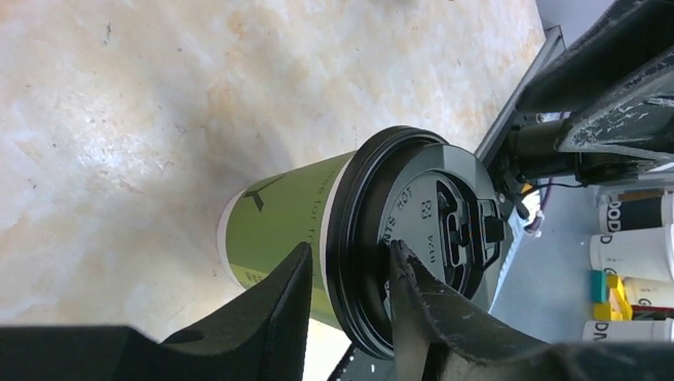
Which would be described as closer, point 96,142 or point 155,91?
point 96,142

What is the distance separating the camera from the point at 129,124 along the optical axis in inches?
8.12

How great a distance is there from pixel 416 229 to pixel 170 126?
0.135m

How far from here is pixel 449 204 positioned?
0.577 ft

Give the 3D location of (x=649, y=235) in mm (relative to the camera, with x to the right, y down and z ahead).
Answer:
(486, 70, 670)

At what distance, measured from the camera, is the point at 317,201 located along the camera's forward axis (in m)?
0.159

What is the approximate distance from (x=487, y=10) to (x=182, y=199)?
433 mm

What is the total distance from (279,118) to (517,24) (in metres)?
0.441

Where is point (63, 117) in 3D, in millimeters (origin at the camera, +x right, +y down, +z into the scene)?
(-114, -30, 187)

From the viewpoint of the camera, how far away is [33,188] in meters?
0.178

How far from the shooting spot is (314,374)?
10.90 inches

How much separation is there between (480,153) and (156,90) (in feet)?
1.120

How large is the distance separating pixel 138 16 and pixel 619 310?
32.54 inches

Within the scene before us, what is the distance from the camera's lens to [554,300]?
1.905ft

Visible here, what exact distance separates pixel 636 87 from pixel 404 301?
0.401 feet

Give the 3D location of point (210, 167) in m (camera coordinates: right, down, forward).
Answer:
(-0.066, -0.012, 0.234)

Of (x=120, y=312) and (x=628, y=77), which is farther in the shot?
(x=120, y=312)

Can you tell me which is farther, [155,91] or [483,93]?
[483,93]

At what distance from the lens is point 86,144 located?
193mm

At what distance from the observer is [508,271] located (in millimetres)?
484

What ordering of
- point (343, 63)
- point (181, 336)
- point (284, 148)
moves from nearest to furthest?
point (181, 336), point (284, 148), point (343, 63)

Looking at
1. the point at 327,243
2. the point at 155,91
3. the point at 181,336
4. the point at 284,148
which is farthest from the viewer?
the point at 284,148

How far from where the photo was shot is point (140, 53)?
0.697 ft
